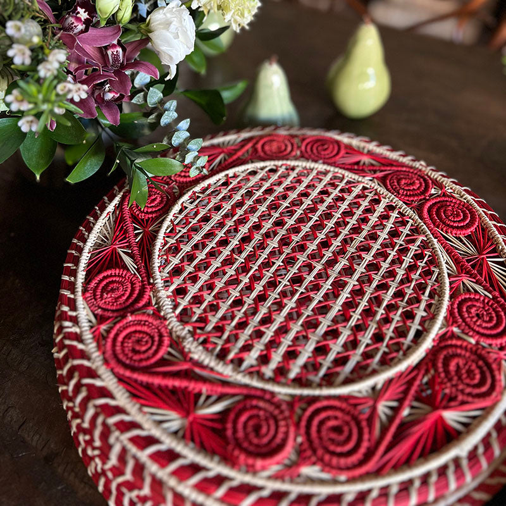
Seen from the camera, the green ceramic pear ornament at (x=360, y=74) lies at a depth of 0.811m.
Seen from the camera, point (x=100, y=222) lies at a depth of 0.607m.
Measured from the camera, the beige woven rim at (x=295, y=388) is 0.511m away.
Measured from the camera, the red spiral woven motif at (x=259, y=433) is 0.492m away.
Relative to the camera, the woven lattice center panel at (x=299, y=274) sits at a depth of 0.576m.
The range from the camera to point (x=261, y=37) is 1.004m.
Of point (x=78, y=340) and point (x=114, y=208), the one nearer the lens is point (x=78, y=340).
